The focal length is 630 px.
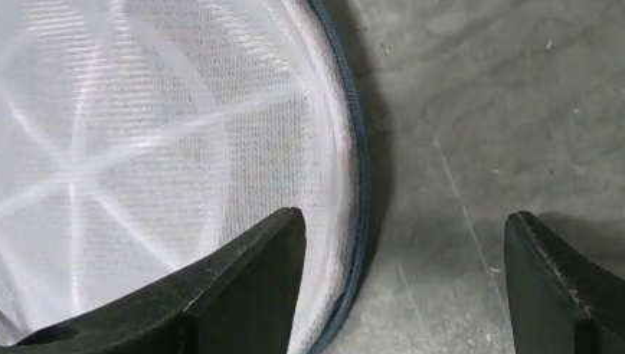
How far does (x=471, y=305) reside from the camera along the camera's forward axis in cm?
15.8

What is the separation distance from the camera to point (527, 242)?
11.2 centimetres

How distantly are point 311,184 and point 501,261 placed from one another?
5.2 centimetres

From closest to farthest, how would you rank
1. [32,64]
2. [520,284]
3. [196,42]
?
[520,284] → [196,42] → [32,64]

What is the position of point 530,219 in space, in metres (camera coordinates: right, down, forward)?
(0.047, 0.009, 0.129)

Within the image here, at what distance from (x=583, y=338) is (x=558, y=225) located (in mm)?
77

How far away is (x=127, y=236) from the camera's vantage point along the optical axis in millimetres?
184

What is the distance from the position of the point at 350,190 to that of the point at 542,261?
67mm

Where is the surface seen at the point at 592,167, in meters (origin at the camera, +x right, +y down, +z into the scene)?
(0.065, -0.002, 0.137)

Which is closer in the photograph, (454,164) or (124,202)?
(454,164)

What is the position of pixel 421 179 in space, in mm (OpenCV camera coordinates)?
(28, 1, 158)

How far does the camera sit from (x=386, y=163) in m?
0.162

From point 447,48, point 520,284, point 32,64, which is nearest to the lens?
point 520,284

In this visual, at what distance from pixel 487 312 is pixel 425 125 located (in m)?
0.050

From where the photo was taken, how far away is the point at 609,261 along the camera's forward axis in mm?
139

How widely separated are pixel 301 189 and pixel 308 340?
42 mm

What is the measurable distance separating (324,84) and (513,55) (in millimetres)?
47

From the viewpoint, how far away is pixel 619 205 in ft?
0.444

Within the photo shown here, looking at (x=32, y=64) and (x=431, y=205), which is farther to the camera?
(x=32, y=64)

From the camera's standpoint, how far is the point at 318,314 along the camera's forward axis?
6.75 inches

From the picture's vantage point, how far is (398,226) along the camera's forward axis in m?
0.164

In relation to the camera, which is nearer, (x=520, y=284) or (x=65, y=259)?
(x=520, y=284)

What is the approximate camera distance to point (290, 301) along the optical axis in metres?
0.137
